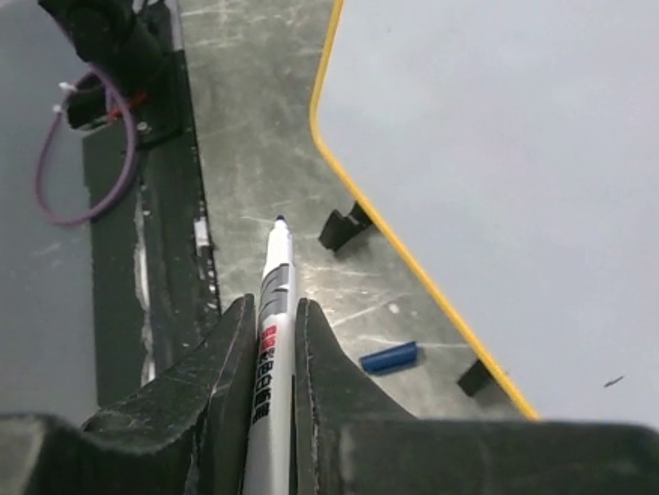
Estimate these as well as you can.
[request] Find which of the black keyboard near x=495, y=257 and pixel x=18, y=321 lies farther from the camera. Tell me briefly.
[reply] I can't see the black keyboard here.
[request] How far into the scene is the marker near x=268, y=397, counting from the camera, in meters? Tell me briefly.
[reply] Depth: 0.116 m.
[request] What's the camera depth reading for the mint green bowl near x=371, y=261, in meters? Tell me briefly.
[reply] This photo doesn't show any mint green bowl.
